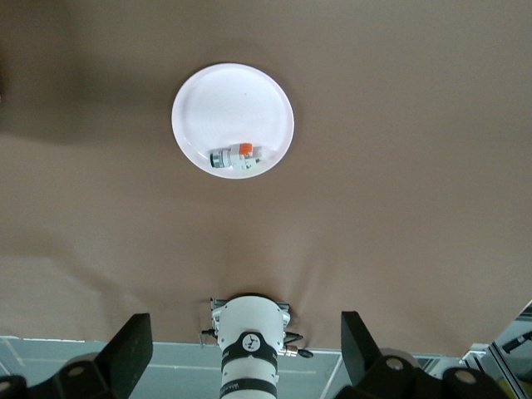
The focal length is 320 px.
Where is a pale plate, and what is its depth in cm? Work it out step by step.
Pixel: (229, 104)
Edges: (172, 120), (293, 120)
Size in the image = 293 - 172 = 121 px
Real size ≈ 18.3 cm
Depth = focal length * real size / size in the image = 320 * 18.3 / 121 = 48.4 cm
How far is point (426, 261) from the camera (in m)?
0.69
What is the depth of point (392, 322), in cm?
81.9
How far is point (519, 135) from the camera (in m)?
0.52
